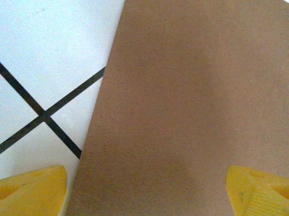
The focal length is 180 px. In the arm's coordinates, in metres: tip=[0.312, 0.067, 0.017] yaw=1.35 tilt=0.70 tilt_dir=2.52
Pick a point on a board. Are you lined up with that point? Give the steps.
Board: at (189, 99)
Where the gripper would land if it went straight down: (141, 171)
Error right in the picture ≈ 0.033 m
Error up in the picture ≈ 0.044 m
Picture right, in the arm's axes = (cos(yaw), sin(yaw)) = (cos(1.35), sin(1.35)) = (0.219, 0.976)
Picture up, in the arm's axes = (-sin(yaw), cos(yaw)) = (-0.976, 0.219)
Move = error right * picture right + error up * picture up = 0.033 * (0.219, 0.976) + 0.044 * (-0.976, 0.219) = (-0.036, 0.042) m
Goal = tip + move = (0.312, 0.067) + (-0.036, 0.042) = (0.276, 0.109) m
Length of the move = sqrt((-0.036)^2 + 0.042^2) = 0.055 m
Lined up (within 0.02 m)? 0.055 >= 0.02, so no
